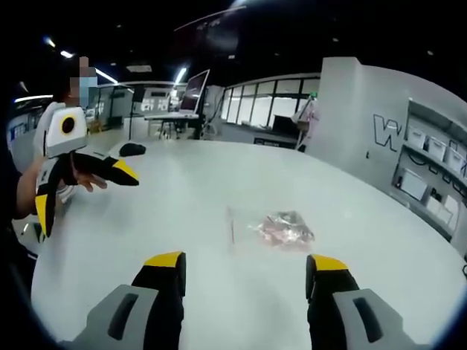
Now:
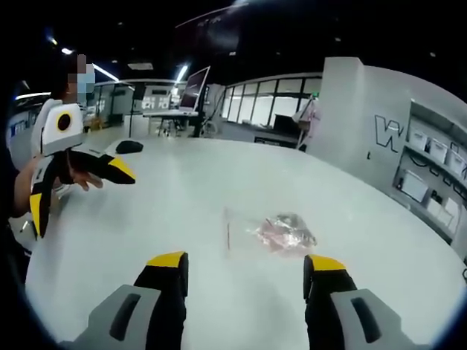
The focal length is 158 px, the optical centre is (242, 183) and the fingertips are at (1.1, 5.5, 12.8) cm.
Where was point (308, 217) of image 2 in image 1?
[307, 215]
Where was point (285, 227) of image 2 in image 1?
[285, 224]
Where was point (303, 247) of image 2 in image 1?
[302, 242]
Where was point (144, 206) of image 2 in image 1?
[149, 206]
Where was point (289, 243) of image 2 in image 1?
[289, 238]
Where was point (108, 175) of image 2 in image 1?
[112, 177]
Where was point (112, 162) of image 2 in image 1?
[116, 164]
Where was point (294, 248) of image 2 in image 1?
[293, 243]
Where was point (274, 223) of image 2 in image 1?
[274, 220]
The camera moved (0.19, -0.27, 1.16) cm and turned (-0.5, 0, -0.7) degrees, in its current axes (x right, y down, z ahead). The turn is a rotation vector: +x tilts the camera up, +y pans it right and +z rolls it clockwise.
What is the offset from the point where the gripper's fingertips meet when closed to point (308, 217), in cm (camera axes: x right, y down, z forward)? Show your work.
Same point in image 1: (307, 215)
Lens distortion: small
Without the rotation = (307, 215) rotated by (0.5, 0, 0.7) degrees = (306, 214)
Disparity in y = 214 − 217 = -3 px, too small to triangulate
Estimated depth ≈ 28.1 cm
Right of the camera ≈ 12.9 cm
Down from the camera ≈ 6.6 cm
Offset = (right, down, depth) − fingertips = (12.9, 6.6, 28.1) − (1.1, 5.5, 12.8) = (11.8, 1.1, 15.3) cm
If I closed now, would that point be between the fingertips? no
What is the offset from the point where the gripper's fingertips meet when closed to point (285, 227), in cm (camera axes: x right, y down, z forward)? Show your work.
Same point in image 1: (285, 224)
Lens distortion: small
Without the rotation = (285, 224) rotated by (0.5, 0, 0.7) degrees = (284, 223)
Disparity in y = 223 − 227 = -4 px, too small to triangulate
Estimated depth ≈ 21.3 cm
Right of the camera ≈ 6.1 cm
Down from the camera ≈ 6.3 cm
Offset = (right, down, depth) − fingertips = (6.1, 6.3, 21.3) − (1.1, 5.5, 12.8) = (5.0, 0.8, 8.5) cm
If I closed now, would that point be between the fingertips? no
